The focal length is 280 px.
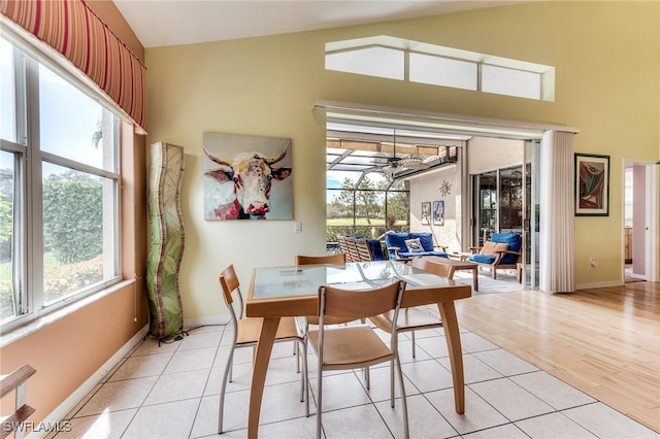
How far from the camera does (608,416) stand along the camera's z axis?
5.34 ft

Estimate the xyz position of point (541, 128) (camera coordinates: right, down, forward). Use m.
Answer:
(3.01, -1.30, 4.03)

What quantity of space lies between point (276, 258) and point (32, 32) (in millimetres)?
2402

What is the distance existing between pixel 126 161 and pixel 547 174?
5.24 m

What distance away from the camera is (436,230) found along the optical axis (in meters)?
8.40

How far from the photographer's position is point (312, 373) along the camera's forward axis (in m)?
2.06

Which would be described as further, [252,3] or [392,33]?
[392,33]

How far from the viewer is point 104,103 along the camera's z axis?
2.12 metres

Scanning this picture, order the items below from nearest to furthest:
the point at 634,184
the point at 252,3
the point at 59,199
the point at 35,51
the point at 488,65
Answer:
the point at 35,51 < the point at 59,199 < the point at 252,3 < the point at 488,65 < the point at 634,184

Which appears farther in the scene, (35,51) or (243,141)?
(243,141)

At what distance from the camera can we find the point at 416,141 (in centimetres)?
687

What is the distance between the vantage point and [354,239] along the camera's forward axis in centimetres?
542

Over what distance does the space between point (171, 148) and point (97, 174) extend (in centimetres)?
64

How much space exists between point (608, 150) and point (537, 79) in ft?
5.28

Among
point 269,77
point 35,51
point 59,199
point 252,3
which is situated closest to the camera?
point 35,51

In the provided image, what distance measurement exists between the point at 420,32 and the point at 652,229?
5136 mm

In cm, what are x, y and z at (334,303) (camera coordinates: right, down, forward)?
(2, 40, 134)

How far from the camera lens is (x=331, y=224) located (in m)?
8.77

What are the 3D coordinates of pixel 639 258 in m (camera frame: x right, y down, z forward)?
(5.64, 0.70, 5.16)

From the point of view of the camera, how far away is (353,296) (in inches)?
52.7

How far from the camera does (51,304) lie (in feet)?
5.45

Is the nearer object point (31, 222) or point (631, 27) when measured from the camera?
point (31, 222)

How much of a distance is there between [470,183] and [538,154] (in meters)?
2.95
